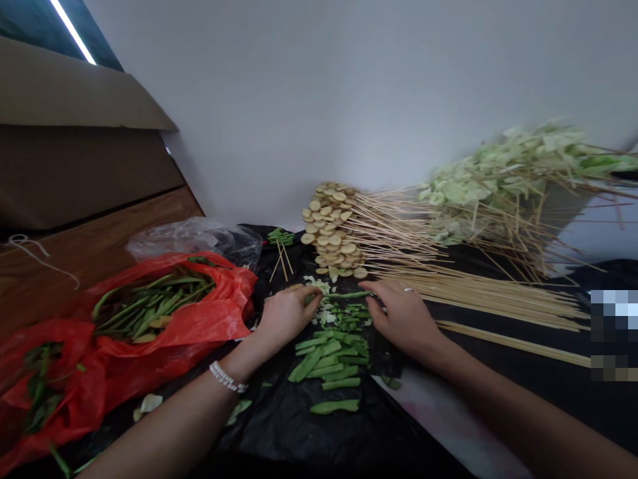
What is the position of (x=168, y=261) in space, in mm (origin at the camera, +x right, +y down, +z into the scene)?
(-282, 55, 389)

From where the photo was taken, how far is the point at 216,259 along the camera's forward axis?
42.5cm

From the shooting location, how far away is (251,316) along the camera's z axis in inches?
14.42

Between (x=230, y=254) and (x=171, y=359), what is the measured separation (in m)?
0.311

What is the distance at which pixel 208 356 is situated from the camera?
30.1 cm

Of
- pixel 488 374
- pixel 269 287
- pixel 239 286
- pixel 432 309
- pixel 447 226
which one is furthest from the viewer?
pixel 447 226

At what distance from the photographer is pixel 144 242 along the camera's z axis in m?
0.432

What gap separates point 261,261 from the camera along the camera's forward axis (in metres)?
0.515

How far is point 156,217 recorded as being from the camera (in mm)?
542

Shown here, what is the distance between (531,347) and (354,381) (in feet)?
0.829

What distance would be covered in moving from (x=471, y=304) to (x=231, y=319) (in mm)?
401

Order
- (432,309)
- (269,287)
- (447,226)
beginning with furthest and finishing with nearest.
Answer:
(447,226)
(269,287)
(432,309)

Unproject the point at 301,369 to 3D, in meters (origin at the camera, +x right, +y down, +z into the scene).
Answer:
(-0.023, 0.230, 0.274)

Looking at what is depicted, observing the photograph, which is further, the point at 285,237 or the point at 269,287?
the point at 285,237

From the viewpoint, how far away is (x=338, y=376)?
10.37 inches

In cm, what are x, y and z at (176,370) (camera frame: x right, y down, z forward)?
(-19.7, 24.1, 28.3)

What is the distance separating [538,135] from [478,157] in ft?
0.325

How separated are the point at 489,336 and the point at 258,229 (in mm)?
643

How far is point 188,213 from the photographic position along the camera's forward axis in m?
0.677

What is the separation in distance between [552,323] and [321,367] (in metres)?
0.369

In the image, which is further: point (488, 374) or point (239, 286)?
point (239, 286)

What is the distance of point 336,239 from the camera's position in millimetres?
460

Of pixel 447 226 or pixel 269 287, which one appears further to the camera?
pixel 447 226
